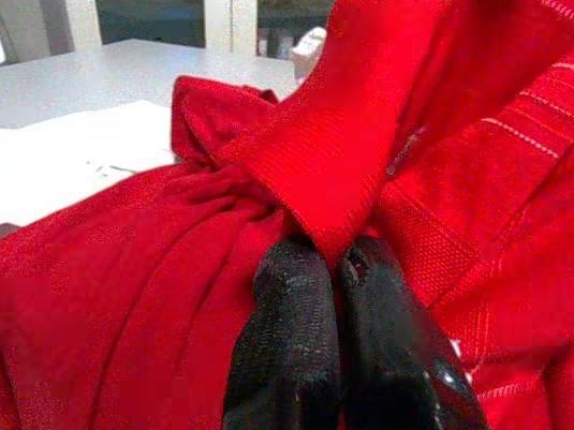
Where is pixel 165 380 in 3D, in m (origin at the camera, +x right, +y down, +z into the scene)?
(-0.050, 0.068, 0.176)

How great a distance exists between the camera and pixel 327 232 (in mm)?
80

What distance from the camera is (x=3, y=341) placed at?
0.686ft

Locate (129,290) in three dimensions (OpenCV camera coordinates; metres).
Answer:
(-0.074, 0.035, 0.203)

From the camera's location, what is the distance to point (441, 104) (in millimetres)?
111

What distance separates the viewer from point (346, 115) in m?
0.092

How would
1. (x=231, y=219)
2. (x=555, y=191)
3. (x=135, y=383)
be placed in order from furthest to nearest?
(x=231, y=219) → (x=135, y=383) → (x=555, y=191)

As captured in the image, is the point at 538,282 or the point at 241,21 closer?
the point at 538,282

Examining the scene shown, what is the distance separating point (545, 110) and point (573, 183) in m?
0.018

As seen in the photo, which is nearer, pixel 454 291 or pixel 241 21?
pixel 454 291

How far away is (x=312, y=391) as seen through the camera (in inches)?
2.21

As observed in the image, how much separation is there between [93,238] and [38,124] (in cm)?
32.0

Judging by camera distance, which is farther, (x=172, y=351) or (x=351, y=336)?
(x=172, y=351)

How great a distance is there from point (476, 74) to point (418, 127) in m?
0.019

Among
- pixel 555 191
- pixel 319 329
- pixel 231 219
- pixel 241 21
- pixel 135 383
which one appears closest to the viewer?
pixel 319 329

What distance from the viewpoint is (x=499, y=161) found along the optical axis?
94 millimetres

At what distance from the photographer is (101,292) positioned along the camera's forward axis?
0.204m

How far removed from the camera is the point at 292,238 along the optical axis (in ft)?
0.282

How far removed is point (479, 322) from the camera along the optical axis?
0.097 metres

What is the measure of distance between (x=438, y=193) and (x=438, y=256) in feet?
0.049

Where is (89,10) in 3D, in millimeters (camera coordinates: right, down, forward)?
(-465, -484, 1028)

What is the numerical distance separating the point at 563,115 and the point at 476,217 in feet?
0.094

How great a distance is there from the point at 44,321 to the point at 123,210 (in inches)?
3.11
